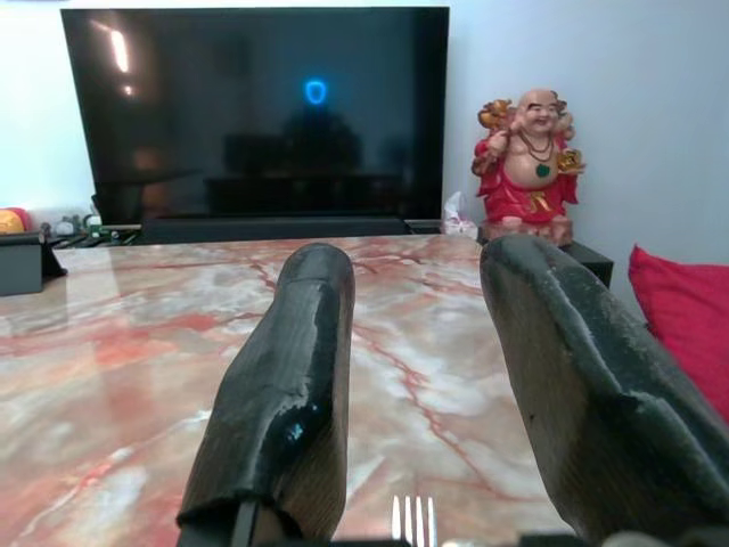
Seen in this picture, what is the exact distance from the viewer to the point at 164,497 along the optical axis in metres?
0.269

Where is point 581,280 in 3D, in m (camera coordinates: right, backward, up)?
(0.035, -0.074, -0.002)

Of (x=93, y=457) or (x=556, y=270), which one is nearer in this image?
(x=556, y=270)

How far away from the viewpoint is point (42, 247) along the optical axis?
0.634 metres

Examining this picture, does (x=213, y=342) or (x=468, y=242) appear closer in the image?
(x=213, y=342)

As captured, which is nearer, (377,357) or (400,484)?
(400,484)

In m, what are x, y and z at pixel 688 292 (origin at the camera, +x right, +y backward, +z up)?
(0.605, -0.850, -0.042)

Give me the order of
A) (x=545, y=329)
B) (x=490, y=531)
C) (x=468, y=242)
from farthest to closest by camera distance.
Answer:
(x=468, y=242)
(x=490, y=531)
(x=545, y=329)

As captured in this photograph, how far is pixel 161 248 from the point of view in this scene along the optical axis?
32.55 inches

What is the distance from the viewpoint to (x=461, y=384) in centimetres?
38.1

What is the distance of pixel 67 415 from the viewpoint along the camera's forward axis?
1.151 feet

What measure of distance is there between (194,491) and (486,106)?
145.8 centimetres

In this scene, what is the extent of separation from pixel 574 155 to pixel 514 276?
4.648ft

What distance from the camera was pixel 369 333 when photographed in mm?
474

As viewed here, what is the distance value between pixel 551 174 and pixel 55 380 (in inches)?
50.95

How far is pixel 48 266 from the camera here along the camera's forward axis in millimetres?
653

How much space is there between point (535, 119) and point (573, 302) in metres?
1.396

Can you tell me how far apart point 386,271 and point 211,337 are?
0.284 meters

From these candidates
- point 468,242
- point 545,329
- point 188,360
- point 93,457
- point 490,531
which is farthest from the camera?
point 468,242

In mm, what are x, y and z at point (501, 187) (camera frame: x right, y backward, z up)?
(413, -1380, 247)

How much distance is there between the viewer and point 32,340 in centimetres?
48.1

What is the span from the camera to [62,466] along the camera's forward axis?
29.7cm
